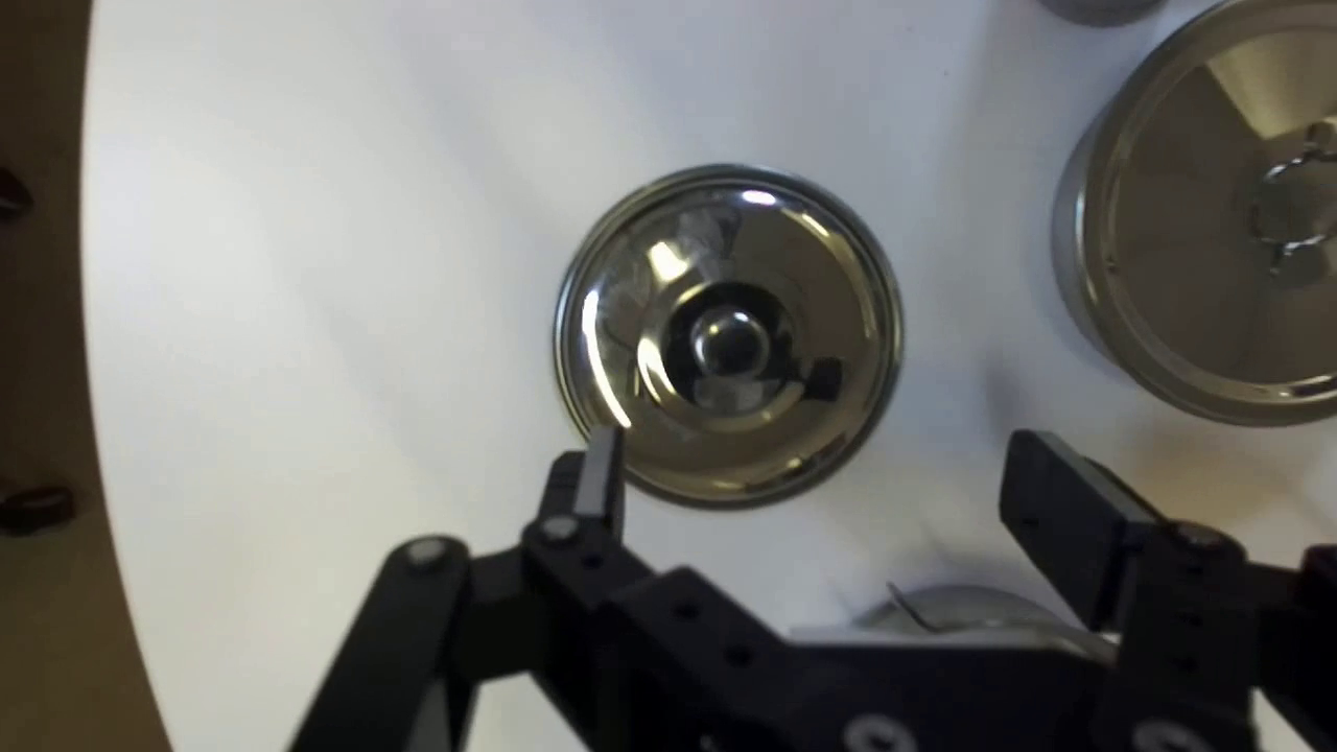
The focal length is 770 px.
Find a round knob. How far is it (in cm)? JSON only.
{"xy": [731, 337], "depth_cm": 20.1}
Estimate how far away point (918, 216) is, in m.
0.20
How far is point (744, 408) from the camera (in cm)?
20.4
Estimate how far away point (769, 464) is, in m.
0.21
